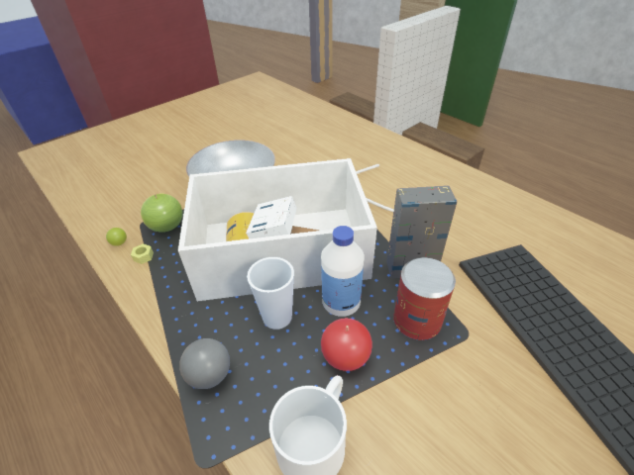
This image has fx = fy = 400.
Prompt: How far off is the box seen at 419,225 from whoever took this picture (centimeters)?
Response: Depth: 61.1 cm.

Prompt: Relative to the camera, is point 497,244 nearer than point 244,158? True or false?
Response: true

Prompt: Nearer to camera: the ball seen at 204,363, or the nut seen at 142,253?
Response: Closer: the ball

